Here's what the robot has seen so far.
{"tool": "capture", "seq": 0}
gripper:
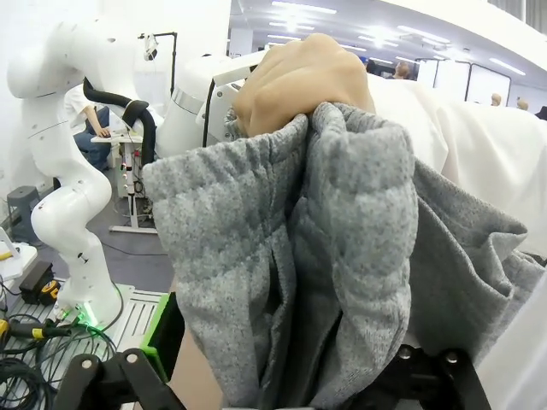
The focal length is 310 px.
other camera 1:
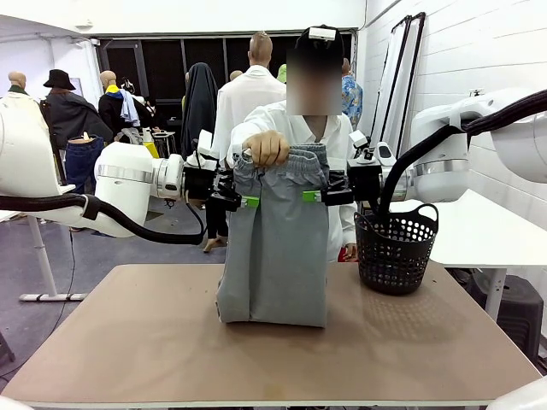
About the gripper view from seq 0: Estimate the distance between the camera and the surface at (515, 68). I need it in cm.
That's 390.3 centimeters.

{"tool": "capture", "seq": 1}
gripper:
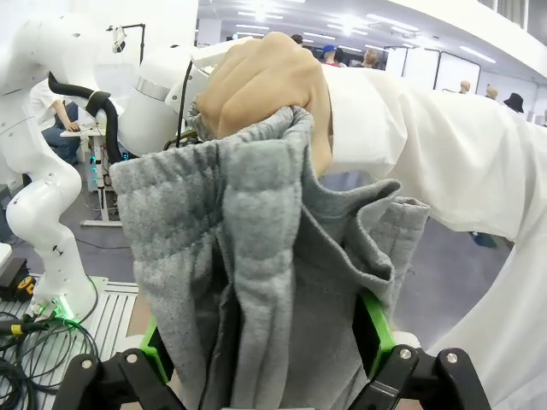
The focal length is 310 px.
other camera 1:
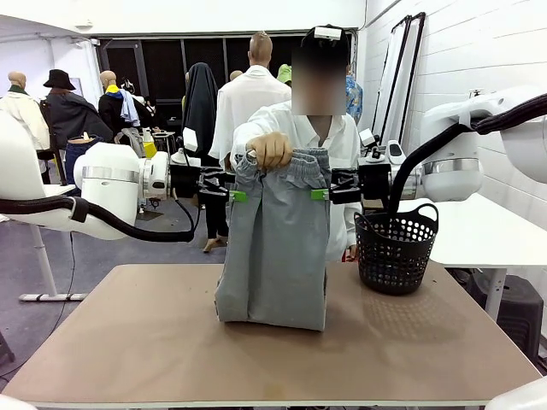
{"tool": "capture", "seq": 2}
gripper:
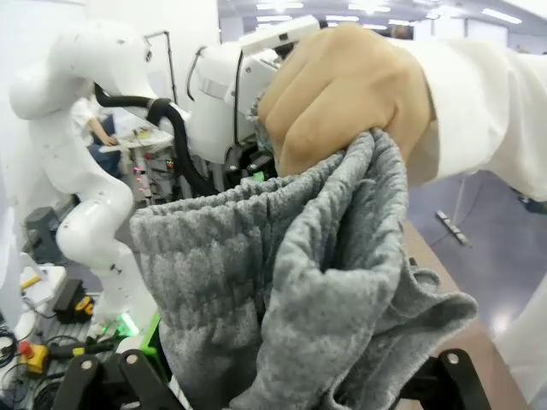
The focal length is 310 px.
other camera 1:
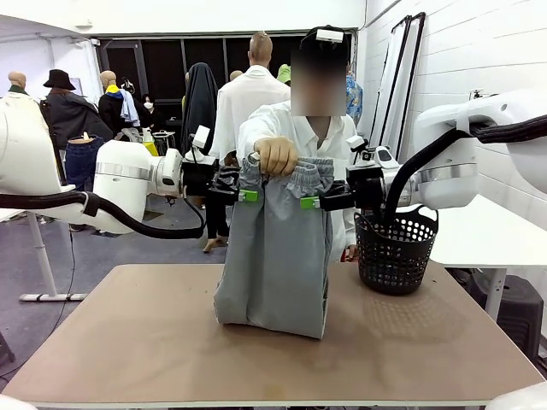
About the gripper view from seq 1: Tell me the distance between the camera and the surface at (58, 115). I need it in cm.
Estimated at 210.7 centimeters.

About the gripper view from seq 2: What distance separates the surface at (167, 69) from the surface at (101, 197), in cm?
About 199.2 centimeters, straight-line.

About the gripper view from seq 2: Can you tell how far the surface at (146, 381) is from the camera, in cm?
About 7.7 centimeters.

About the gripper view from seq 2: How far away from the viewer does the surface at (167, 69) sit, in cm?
I'd estimate 220.5 centimeters.

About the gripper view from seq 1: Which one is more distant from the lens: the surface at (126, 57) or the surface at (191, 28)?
That would be the surface at (191, 28).

